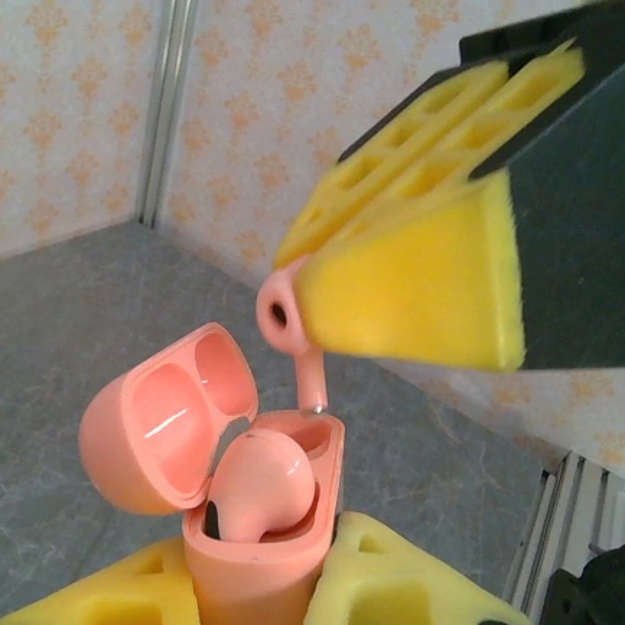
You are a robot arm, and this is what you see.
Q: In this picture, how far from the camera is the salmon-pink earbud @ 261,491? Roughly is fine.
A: Approximately 78 millimetres.
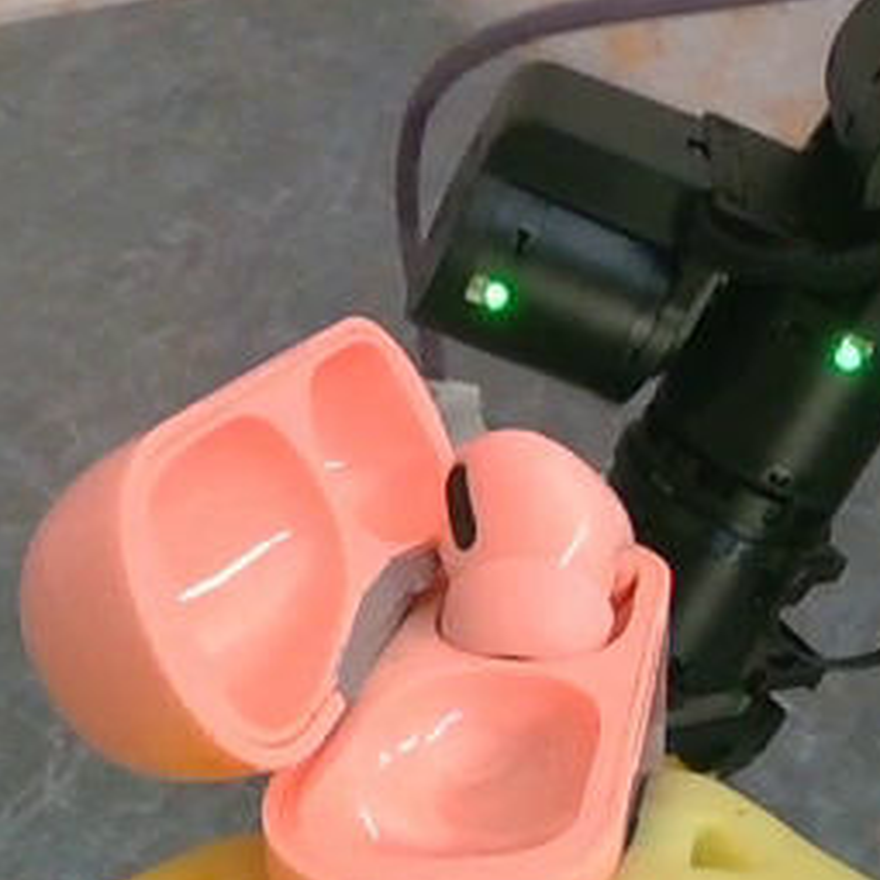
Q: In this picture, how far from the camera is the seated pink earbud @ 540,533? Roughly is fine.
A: Approximately 104 millimetres.
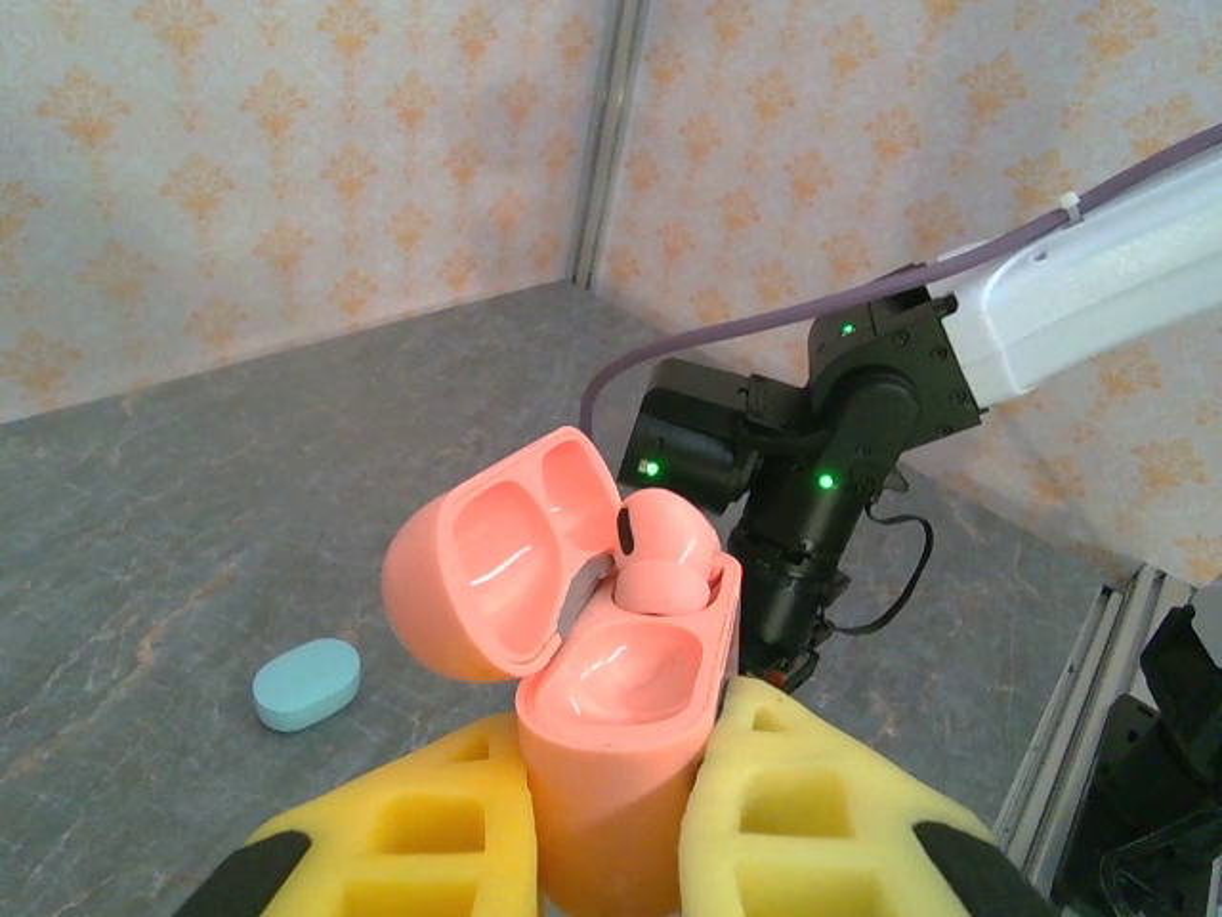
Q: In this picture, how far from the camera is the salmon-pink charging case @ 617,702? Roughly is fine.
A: Approximately 84 millimetres.
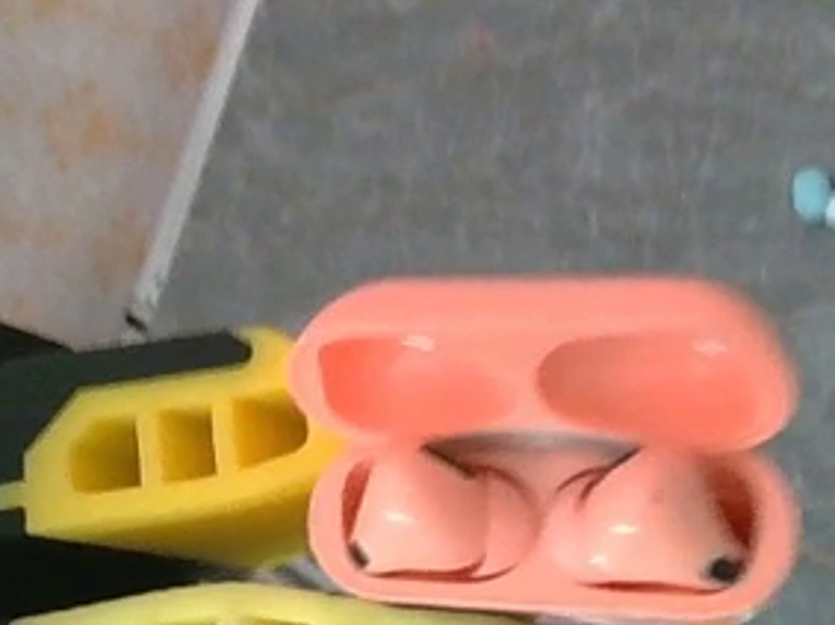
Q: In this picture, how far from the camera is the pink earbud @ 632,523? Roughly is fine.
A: Approximately 133 millimetres.
